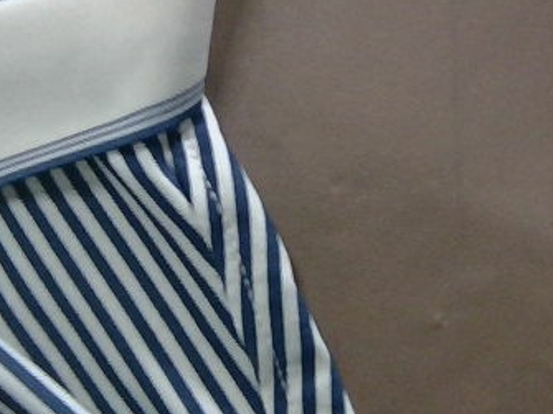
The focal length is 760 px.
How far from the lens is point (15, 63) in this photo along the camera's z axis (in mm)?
168

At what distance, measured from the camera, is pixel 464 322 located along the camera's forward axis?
0.554ft

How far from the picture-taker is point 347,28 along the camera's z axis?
17.3 centimetres

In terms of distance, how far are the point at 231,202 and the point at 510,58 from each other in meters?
0.068

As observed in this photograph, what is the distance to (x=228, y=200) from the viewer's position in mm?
164

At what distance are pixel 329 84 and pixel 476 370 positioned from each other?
2.74 inches

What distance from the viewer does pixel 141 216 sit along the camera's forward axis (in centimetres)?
16.9

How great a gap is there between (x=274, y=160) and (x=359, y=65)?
1.12 inches

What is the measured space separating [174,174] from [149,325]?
34 millimetres

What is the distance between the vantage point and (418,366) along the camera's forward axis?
0.555ft

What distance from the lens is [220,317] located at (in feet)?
0.548

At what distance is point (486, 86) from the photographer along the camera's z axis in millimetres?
170

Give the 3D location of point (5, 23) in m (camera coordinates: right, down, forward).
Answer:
(-0.061, -0.042, 0.167)

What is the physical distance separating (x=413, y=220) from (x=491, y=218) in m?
0.016

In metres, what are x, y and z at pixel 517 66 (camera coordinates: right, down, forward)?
(0.052, -0.031, 0.169)

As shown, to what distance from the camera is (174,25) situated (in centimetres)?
16.2

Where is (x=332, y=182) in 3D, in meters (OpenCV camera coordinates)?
(0.012, -0.006, 0.172)

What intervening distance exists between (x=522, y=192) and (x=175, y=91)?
0.078 m
